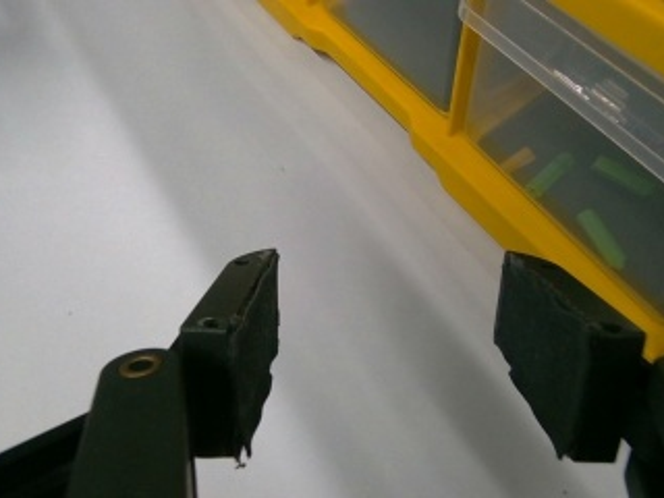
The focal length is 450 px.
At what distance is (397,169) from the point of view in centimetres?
23.2

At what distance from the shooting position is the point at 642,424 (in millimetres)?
66

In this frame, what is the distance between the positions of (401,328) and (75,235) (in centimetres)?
18.0

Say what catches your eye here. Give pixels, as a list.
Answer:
- clear drawer (633, 115)

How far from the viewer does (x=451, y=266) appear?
0.676ft

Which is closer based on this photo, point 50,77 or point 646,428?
point 646,428

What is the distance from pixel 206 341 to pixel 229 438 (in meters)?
0.017

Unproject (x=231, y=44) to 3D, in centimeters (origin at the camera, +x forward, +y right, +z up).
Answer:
(29.0, -6.4, 13.1)

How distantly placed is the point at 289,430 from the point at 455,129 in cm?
15.1

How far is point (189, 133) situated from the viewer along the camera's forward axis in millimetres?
263

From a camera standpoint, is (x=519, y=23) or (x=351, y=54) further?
(x=351, y=54)

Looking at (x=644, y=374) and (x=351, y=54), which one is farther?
(x=351, y=54)

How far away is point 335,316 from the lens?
0.204 m

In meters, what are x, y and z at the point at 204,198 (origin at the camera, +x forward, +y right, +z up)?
(0.242, -0.068, 0.027)

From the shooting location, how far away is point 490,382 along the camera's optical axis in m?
0.183

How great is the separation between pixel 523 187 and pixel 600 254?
40 mm

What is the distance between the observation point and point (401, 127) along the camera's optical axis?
0.795 feet

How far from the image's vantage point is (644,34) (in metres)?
0.103
